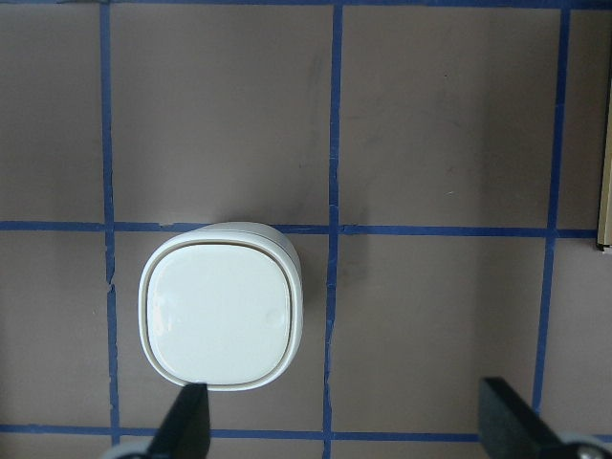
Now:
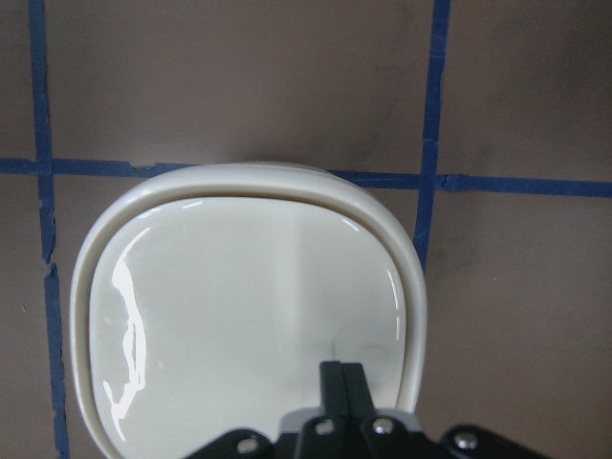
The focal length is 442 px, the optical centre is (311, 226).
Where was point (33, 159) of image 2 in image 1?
[103, 222]
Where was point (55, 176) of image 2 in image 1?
[115, 232]
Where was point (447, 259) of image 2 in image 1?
[349, 275]
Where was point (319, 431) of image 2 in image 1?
on the gripper
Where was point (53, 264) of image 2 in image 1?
[112, 284]
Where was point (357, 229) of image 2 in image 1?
[265, 259]
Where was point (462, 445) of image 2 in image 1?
on the gripper
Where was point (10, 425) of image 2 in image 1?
[82, 388]
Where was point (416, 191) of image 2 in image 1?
[327, 235]
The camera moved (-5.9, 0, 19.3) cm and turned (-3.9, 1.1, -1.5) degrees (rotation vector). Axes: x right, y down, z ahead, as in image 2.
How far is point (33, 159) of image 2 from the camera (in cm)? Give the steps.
Same point in image 1: (103, 222)
Lens distortion: small
Corrected for the turn = (103, 222) rotated by (3.9, -1.1, 1.5) degrees = (92, 186)
Parallax in x = 92 − 33 = 59 px
Pixels from centre = 92 − 311 = -219 px
Depth = (focal length × move right − pixels from centre × move ahead) / parallax = (442 × (-5.9) − (-219) × 19.3) / 59 = (-2607.8 − (-4226.7)) / 59 = 1618.9 / 59 = 27.4 cm
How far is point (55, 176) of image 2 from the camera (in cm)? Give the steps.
Same point in image 1: (115, 232)
Lens distortion: small
Corrected for the turn = (115, 232) rotated by (3.9, -1.1, 1.5) degrees = (105, 197)
Parallax in x = 105 − 55 = 50 px
Pixels from centre = 105 − 311 = -206 px
Depth = (focal length × move right − pixels from centre × move ahead) / parallax = (442 × (-5.9) − (-206) × 19.3) / 50 = (-2607.8 − (-3975.8)) / 50 = 1368 / 50 = 27.4 cm
